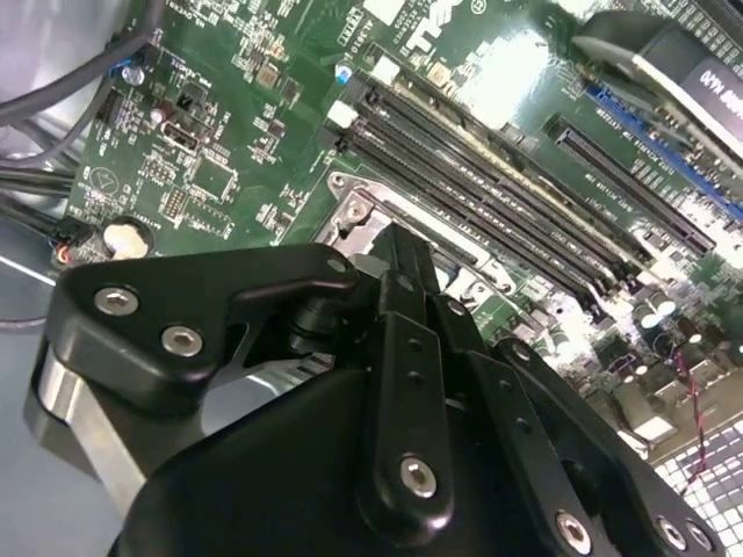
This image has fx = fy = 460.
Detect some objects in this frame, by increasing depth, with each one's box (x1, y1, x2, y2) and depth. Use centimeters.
- black cable: [0, 0, 166, 126]; 13.3 cm
- black cable: [0, 75, 114, 171]; 17.7 cm
- green motherboard: [68, 0, 743, 340]; 19.1 cm
- black cable: [13, 120, 79, 171]; 20.6 cm
- black cable: [0, 165, 74, 185]; 21.4 cm
- black cable: [0, 180, 71, 198]; 21.5 cm

